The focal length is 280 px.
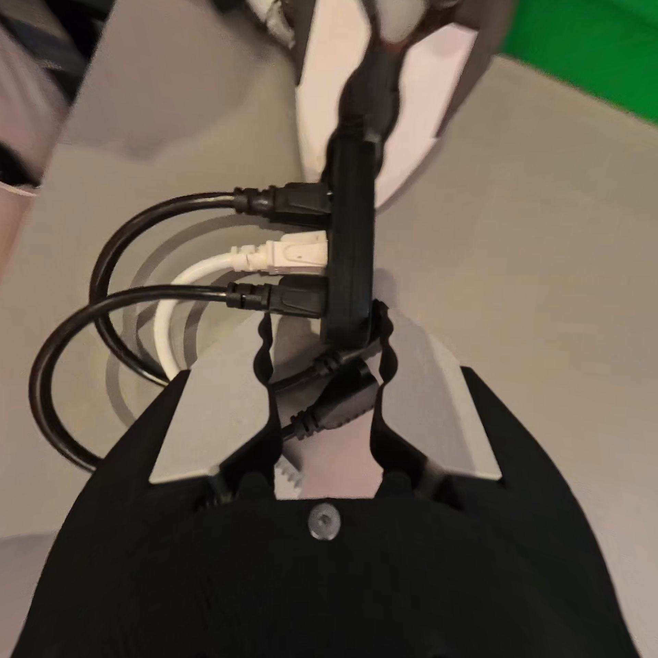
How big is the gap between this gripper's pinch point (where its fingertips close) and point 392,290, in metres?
0.084

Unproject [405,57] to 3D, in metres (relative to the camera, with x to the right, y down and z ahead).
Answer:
(0.036, -0.128, 0.131)

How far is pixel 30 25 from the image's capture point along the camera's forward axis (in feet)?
2.122

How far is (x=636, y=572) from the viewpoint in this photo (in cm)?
21.5

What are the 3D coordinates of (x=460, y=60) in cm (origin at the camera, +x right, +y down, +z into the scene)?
(6.2, -12.6, 12.9)

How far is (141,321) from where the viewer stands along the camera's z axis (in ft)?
0.645

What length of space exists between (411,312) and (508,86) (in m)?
0.197

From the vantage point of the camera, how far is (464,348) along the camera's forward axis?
0.695 feet

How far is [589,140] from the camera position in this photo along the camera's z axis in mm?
223

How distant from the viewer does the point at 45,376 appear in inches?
5.18

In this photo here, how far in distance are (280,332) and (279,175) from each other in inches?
4.59

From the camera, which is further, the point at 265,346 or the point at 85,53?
the point at 85,53

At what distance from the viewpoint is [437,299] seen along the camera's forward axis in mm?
211

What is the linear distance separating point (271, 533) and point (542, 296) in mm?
252

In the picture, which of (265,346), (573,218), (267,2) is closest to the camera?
(265,346)

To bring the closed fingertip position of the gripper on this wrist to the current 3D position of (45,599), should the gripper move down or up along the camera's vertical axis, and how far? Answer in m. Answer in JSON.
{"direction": "down", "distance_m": 0.050}

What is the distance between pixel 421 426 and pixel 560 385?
0.698 feet

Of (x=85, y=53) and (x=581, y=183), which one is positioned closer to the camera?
(x=581, y=183)

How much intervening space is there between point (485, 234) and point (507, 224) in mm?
20

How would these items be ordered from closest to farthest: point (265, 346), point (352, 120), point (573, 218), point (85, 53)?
point (265, 346) < point (352, 120) < point (573, 218) < point (85, 53)

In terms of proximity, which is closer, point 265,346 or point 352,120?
point 265,346

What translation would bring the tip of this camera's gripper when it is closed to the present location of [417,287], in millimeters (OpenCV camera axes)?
(69, -25, 65)

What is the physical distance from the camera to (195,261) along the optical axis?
20.0 centimetres

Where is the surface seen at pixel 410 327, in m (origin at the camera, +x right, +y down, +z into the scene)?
(0.034, -0.001, 0.115)

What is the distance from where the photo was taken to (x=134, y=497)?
2.27 inches

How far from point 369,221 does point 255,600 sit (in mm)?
148

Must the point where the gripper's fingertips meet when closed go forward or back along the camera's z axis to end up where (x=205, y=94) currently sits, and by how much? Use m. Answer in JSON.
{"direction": "forward", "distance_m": 0.058}
